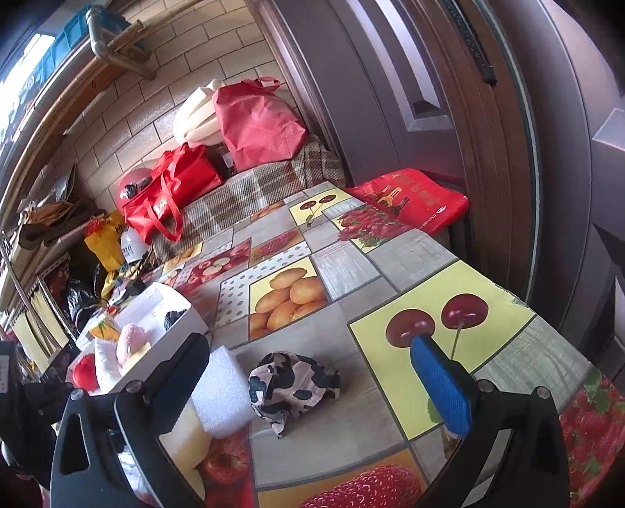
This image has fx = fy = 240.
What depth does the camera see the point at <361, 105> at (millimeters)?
632
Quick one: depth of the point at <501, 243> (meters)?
0.261
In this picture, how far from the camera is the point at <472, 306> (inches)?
6.2
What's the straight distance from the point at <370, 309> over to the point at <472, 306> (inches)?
3.6
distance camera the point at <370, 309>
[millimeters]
212
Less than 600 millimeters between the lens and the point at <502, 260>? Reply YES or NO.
YES
